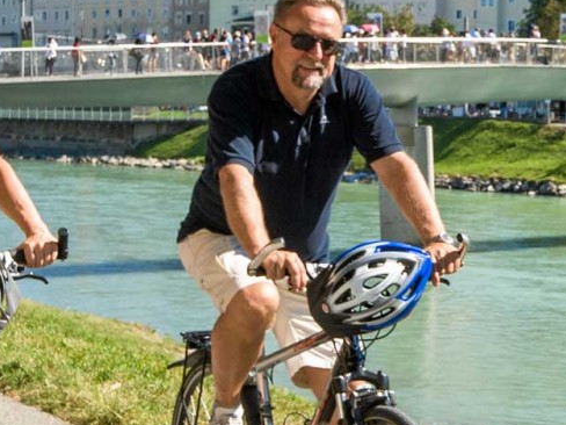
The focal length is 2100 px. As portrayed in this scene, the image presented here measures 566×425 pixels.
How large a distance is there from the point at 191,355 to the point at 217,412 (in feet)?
1.00

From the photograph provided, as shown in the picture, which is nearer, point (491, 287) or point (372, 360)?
point (372, 360)

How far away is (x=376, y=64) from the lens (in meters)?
36.8

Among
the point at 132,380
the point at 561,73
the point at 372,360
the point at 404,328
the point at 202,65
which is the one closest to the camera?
the point at 132,380

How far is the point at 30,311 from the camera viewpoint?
14.0 metres

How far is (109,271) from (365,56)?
9.22m

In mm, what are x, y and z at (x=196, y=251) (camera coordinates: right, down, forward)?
(-200, 90, 4914)

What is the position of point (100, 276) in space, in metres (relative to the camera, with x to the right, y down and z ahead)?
(-2.46, 0.87, 28.73)

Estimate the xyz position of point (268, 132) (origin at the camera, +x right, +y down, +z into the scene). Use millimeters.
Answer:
(-32, -175, 4642)

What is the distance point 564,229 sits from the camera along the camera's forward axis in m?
42.6

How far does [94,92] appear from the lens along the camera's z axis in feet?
112

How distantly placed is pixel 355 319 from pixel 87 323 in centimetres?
1169

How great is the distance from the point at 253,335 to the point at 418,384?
529 inches

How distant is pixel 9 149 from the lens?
7999 cm

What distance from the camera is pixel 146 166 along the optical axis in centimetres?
6979

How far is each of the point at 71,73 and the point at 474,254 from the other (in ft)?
24.4

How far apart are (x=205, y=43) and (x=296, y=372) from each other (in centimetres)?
3063

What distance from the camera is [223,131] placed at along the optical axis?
15.1ft

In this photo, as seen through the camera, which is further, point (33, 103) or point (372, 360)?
point (33, 103)

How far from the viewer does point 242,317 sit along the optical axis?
15.2 feet

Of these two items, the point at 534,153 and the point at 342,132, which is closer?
the point at 342,132

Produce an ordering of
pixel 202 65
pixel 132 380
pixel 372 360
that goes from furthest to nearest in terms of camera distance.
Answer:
pixel 202 65
pixel 372 360
pixel 132 380

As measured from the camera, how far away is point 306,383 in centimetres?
473
